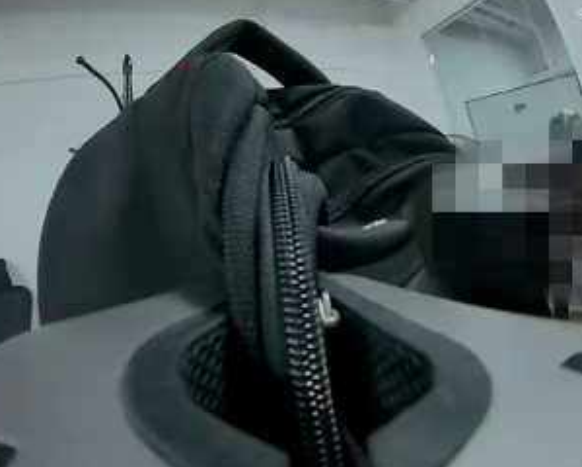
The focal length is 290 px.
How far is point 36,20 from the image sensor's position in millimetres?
1151

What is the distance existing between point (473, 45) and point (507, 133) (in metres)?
0.86

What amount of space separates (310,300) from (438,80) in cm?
287.0

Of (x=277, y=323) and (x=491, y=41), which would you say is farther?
(x=491, y=41)

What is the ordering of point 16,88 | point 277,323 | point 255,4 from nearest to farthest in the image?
point 277,323 → point 16,88 → point 255,4

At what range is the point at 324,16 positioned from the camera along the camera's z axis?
199.3 centimetres

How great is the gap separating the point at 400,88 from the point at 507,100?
3.265ft

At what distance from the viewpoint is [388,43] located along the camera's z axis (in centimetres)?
228.3

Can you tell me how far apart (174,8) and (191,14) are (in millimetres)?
133

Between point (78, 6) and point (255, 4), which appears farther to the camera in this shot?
point (255, 4)

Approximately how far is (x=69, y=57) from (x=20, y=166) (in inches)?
28.19

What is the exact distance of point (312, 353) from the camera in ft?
0.27

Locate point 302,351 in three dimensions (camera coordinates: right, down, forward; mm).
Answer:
(3, 32, 83)

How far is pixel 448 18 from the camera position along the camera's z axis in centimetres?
180.1

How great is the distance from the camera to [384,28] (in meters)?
2.26

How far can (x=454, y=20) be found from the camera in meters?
1.82

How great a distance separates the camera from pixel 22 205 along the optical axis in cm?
127.5

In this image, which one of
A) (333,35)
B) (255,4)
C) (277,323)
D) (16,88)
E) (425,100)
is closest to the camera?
(277,323)

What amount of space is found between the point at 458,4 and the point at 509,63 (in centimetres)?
68.6

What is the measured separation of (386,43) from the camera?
2.27 metres

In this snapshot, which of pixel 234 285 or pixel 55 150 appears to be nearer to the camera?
pixel 234 285

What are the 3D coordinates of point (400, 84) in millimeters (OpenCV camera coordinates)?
(1019, -1299, 2327)

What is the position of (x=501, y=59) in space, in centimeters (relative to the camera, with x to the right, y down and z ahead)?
(186.3, -135.6, 189.7)
